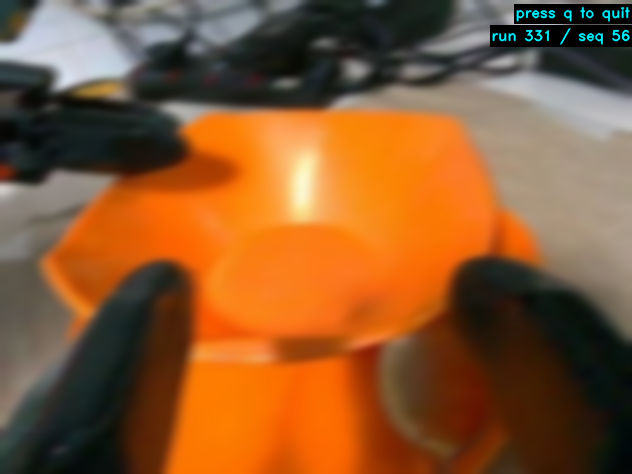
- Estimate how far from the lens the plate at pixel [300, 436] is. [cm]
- 18.8 cm
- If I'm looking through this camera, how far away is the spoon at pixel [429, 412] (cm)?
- 18.0 cm
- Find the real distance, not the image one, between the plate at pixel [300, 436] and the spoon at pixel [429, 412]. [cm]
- 5.0 cm
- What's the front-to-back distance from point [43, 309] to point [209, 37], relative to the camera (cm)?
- 36.6 cm
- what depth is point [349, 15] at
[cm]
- 47.7 cm
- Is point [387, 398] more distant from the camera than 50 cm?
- nope
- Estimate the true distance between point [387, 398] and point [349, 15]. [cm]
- 40.4 cm
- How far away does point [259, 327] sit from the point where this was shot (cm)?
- 23.4 cm
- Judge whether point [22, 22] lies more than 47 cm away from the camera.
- nope
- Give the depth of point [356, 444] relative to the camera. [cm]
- 18.2 cm
